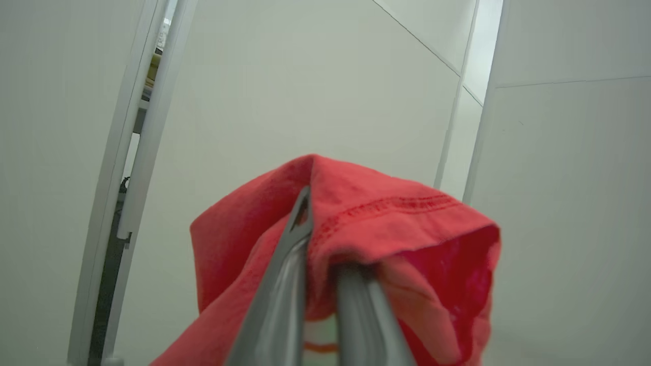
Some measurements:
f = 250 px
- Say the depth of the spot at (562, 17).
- I'd estimate 77.3 cm.
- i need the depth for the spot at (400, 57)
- I'd say 81.5 cm.
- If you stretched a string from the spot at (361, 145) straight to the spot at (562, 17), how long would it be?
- Approximately 80.9 cm.
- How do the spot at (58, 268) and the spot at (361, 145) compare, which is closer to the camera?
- The spot at (58, 268) is the nearer one.
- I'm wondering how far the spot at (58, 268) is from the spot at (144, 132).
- It comes to 27.6 cm.
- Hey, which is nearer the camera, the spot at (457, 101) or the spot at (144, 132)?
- Pretty sure it's the spot at (144, 132).
